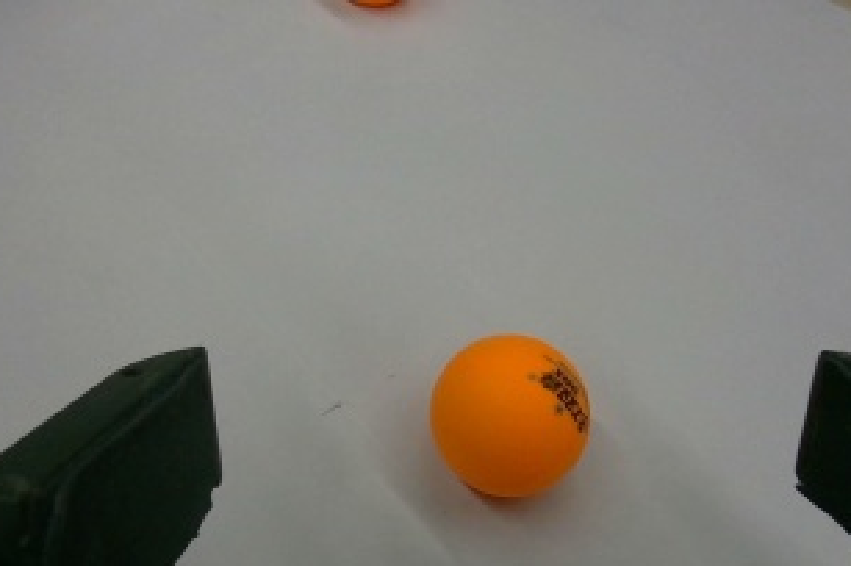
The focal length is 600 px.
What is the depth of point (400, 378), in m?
0.177
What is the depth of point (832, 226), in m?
0.240
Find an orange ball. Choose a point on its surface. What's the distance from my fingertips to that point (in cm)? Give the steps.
Where the fingertips would meet: pixel (504, 367), depth: about 11.2 cm
Orange ball: pixel (511, 409), depth: about 13.4 cm
Forward = object depth - fingertip depth = 13.4 - 11.2 = 2.2 cm
Right of the fingertips: about 0.3 cm
Down from the fingertips: about 1.1 cm
Total distance = sqrt(forward^2 + right^2 + down^2) = sqrt(2.2^2 + 0.3^2 + 1.1^2) = 2.5 cm
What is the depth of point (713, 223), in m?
0.232
